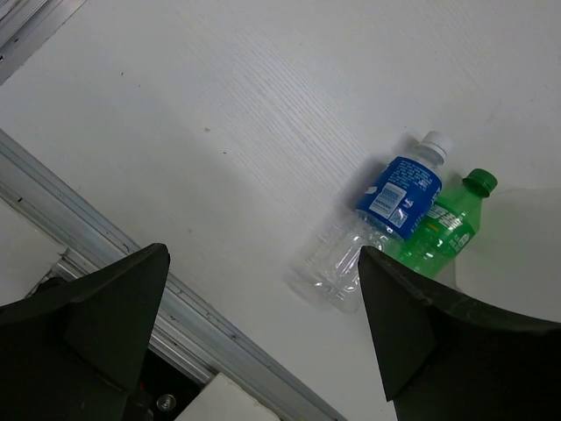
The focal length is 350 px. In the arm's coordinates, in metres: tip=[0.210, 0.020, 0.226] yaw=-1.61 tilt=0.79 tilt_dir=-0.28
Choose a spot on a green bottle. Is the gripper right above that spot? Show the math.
Green bottle: pixel (450, 224)
Where the gripper would land: (222, 204)
Error right in the picture ≈ 0.223 m
Error up in the picture ≈ -0.016 m
Picture right, in the arm's axes = (cos(yaw), sin(yaw)) = (cos(-1.61), sin(-1.61)) = (-0.039, -0.999)
Picture up, in the arm's axes = (-sin(yaw), cos(yaw)) = (0.999, -0.039)
Move = error right × picture right + error up × picture up = 0.223 × (-0.039, -0.999) + (-0.016) × (0.999, -0.039) = (-0.025, -0.222) m
New position = tip + move = (0.210, 0.020) + (-0.025, -0.222) = (0.185, -0.202) m
Distance to move = √((-0.025)² + (-0.222)²) = 0.223 m
Lined up (within 0.02 m)? 0.223 ≥ 0.02, so no
